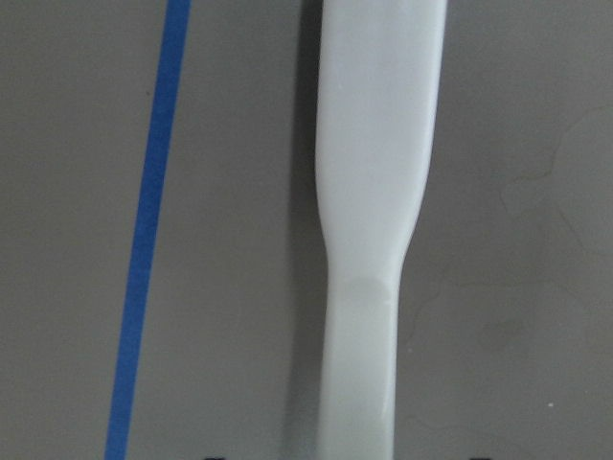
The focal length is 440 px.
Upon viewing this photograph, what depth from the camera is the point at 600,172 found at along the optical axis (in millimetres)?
196

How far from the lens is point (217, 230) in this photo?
0.656 ft

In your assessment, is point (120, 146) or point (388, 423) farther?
point (120, 146)

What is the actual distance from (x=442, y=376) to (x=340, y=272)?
0.265ft

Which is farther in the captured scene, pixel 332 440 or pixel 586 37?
pixel 586 37

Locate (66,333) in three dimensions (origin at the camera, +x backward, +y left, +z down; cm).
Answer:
(-20.5, 11.2, 4.9)

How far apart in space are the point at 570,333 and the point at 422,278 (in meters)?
0.073

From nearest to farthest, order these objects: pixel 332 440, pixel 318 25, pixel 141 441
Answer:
pixel 332 440, pixel 318 25, pixel 141 441

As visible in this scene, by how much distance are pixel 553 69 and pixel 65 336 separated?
24.9 centimetres

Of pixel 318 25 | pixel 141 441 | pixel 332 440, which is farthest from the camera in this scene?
pixel 141 441

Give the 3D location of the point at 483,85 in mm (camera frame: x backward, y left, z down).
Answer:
(-192, -76, -62)

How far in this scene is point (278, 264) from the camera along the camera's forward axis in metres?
0.202

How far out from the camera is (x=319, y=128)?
17.4 cm

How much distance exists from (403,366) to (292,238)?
0.079 meters

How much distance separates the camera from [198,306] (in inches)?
8.02

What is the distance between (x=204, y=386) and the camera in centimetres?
20.8

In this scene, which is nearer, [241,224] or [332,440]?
[332,440]

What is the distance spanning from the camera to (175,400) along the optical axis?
0.208 meters

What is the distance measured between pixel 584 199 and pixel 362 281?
0.366ft

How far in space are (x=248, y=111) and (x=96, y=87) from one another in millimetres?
67

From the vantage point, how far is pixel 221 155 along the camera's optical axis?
0.196 meters

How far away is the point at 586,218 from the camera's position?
198 millimetres

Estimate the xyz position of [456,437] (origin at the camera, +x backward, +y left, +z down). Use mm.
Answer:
(-210, -71, 99)
